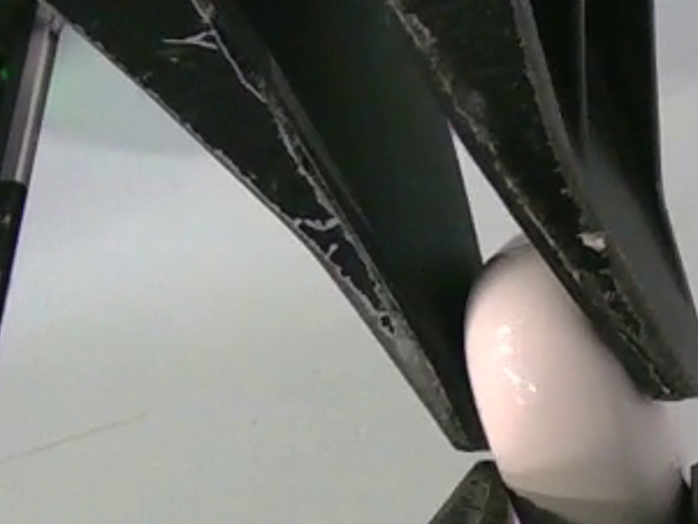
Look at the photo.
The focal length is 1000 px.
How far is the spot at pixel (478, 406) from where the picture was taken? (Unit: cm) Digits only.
13.2

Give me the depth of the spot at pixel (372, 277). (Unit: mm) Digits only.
129

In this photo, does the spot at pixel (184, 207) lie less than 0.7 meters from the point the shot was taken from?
Yep

